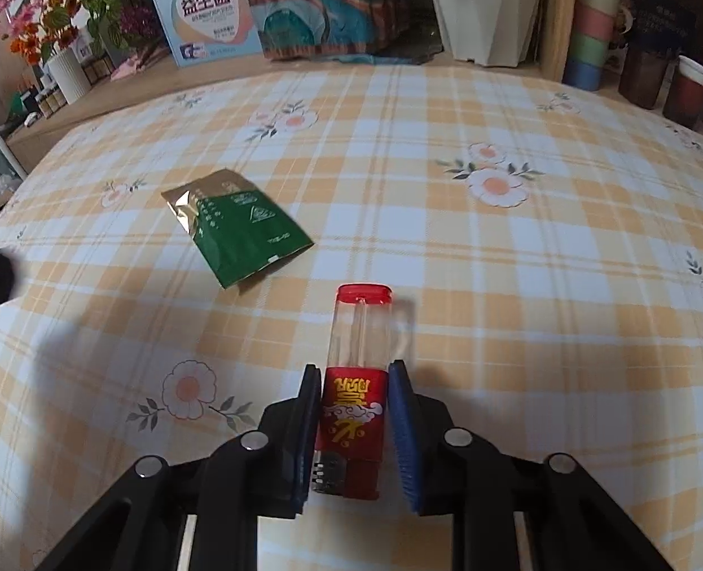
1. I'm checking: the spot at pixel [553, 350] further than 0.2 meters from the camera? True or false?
False.
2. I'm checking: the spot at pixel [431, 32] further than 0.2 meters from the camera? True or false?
True.
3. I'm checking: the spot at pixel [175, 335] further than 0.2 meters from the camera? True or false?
False.
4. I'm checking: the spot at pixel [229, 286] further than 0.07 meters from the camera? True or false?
True.
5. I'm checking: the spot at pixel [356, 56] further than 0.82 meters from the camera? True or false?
False.
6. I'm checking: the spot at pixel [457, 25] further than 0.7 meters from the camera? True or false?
False.
